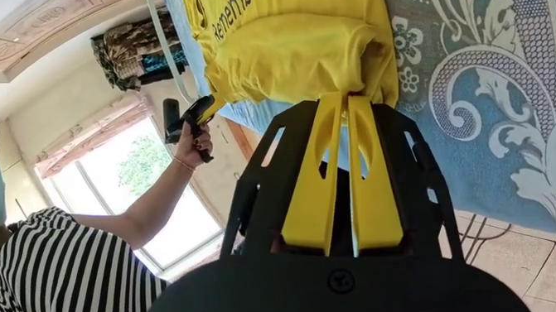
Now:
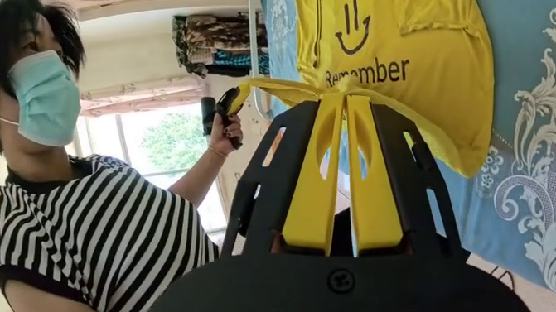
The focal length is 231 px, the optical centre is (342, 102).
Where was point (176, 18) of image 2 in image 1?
[93, 40]
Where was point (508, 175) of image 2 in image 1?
[440, 57]
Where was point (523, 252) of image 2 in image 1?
[512, 190]
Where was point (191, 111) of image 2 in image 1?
[148, 129]
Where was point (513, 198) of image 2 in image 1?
[464, 97]
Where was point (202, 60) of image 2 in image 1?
[132, 73]
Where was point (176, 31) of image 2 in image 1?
[98, 52]
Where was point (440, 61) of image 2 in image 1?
out of view
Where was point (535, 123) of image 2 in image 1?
out of view
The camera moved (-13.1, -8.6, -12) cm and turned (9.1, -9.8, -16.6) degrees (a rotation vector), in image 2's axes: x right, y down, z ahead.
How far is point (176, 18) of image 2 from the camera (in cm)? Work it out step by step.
In image 1: (93, 40)
Lens distortion: too large to triangulate
Depth ≈ 215.5 cm
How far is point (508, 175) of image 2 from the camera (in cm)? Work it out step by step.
In image 1: (440, 57)
Lens distortion: too large to triangulate
Depth ≈ 26.7 cm
